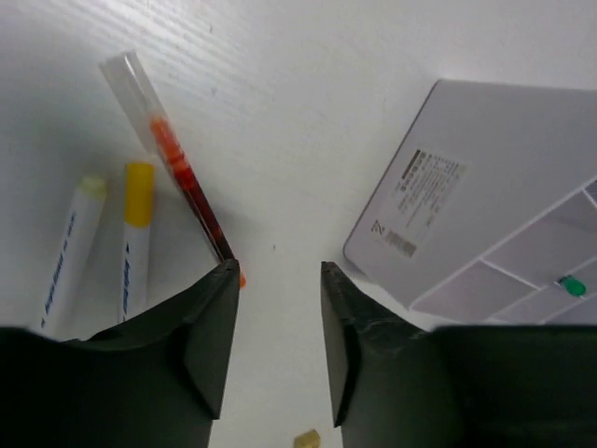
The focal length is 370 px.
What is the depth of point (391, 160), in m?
0.256
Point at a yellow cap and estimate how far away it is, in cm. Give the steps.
Position in the image: (140, 173)
Opposite edges: (138, 226), (140, 162)
Apparent size = sqrt((140 - 138)^2 + (226 - 162)^2) = 64 px
True size: about 3.2 cm
Distance from the camera = focal length * true size / apparent size = 370 * 3.2 / 64 = 18.5 cm
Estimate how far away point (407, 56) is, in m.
0.227
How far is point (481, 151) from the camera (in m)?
0.205
